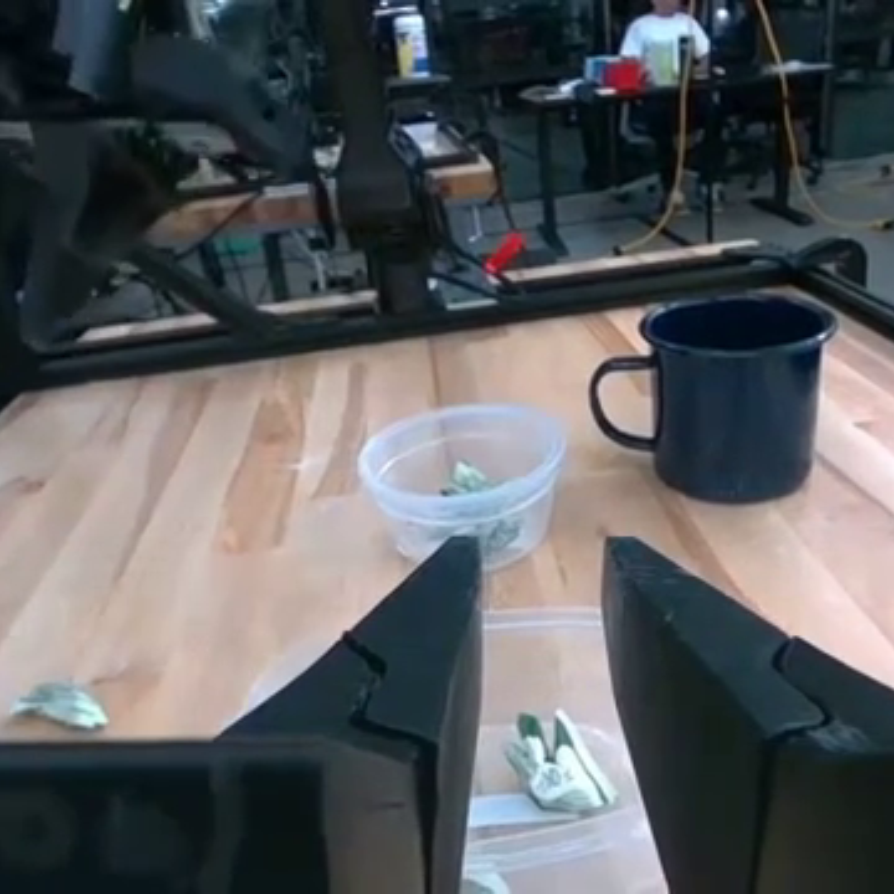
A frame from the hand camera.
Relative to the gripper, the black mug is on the right.
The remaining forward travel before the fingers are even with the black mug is 29.7 centimetres.
